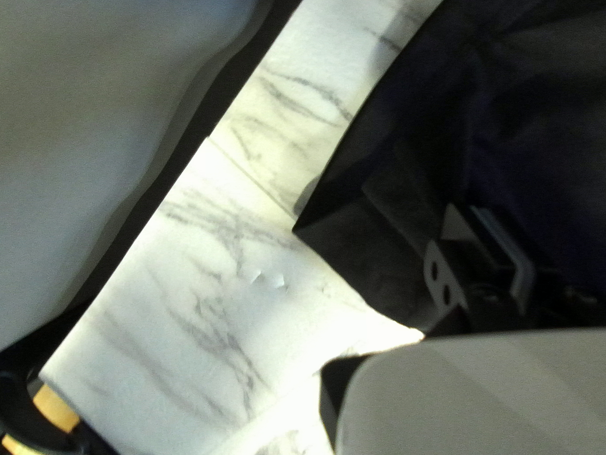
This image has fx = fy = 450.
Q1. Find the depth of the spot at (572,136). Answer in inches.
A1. 8.2 inches

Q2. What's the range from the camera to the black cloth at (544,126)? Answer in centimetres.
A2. 21.1 centimetres

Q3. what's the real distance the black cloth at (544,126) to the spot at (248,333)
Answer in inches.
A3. 8.6 inches

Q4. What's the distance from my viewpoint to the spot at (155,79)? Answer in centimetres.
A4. 23.4 centimetres

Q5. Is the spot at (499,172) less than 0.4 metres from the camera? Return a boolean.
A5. true

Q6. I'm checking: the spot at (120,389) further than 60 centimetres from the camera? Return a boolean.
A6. false

